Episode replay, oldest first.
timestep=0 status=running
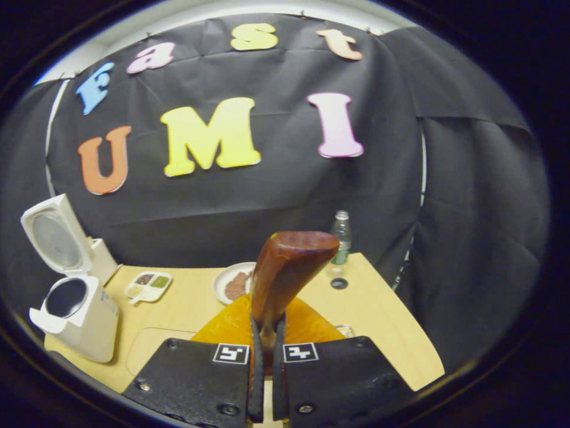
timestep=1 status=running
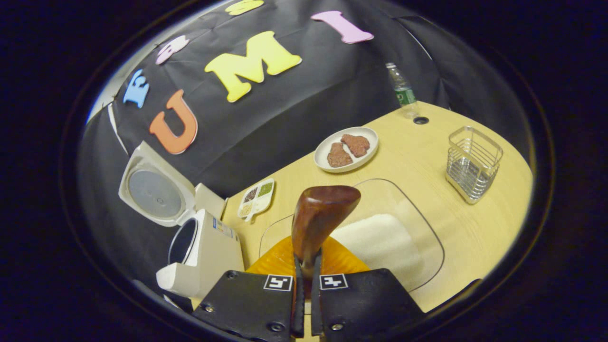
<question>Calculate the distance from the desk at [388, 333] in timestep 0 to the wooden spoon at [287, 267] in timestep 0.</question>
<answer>Roughly 43.5 centimeters.</answer>
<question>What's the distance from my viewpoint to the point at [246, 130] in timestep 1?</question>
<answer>Approximately 57.8 centimeters.</answer>
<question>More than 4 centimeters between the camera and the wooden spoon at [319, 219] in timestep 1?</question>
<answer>Yes</answer>
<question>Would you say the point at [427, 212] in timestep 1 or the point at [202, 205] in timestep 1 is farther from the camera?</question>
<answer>The more distant is the point at [202, 205] in timestep 1.</answer>
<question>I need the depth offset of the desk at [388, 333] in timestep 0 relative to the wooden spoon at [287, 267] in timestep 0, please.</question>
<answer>My estimate is 22.9 centimeters.</answer>
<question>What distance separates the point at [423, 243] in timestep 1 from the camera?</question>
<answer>15.7 centimeters.</answer>
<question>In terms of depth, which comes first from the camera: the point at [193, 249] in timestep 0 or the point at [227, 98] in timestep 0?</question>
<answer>The point at [227, 98] in timestep 0 is closer to the camera.</answer>
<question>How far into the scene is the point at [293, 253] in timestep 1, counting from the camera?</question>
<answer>Maybe 10.1 centimeters.</answer>
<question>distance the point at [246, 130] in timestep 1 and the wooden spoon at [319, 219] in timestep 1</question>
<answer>Roughly 61.1 centimeters in a straight line.</answer>
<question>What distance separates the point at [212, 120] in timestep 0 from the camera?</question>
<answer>57.8 centimeters.</answer>
